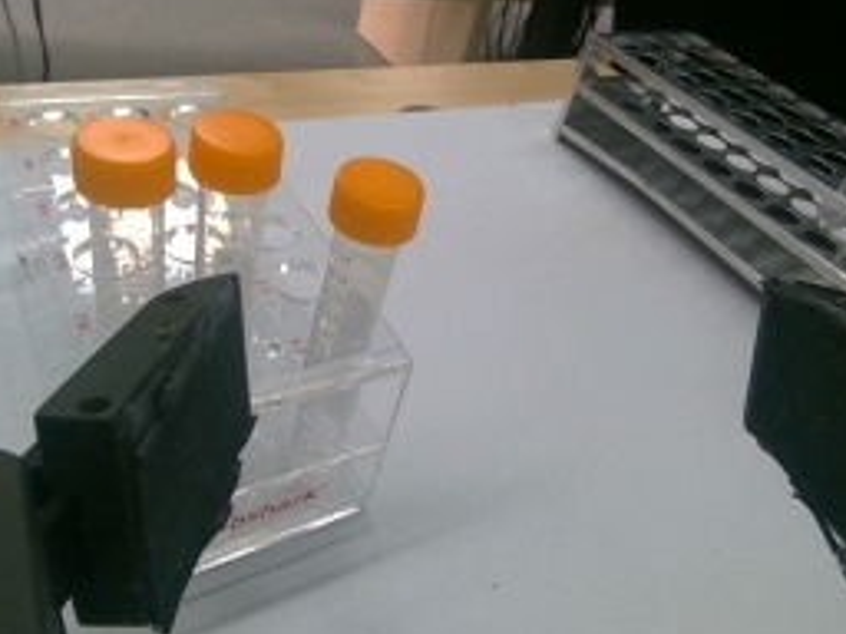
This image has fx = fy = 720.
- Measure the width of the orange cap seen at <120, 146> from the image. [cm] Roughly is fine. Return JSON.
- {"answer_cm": 2}
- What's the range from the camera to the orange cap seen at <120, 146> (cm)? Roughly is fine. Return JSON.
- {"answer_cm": 15}
